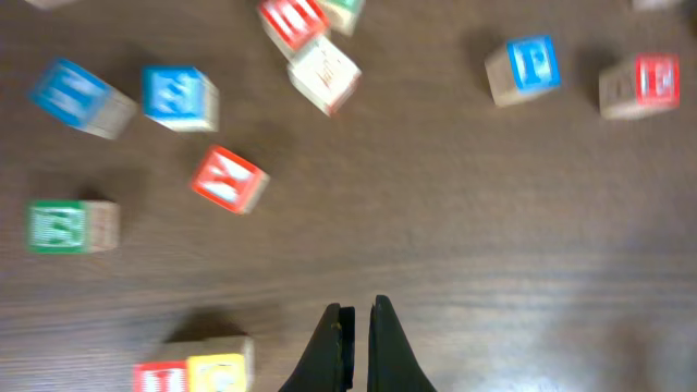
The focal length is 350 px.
how far away is the point at (587,311) from the camera in this shot
No need to be exact. roughly 254 mm
how far away is the point at (137,64) from the camera in this shot
No need to be exact. roughly 236 mm
how far away is the point at (466,152) from the camera in this shot
No need to be exact. roughly 251 mm
how far away is the point at (438,337) from the camera in this shot
No need to be exact. roughly 245 mm
how far away is the point at (632,323) from the camera in this shot
No need to be exact. roughly 256 mm
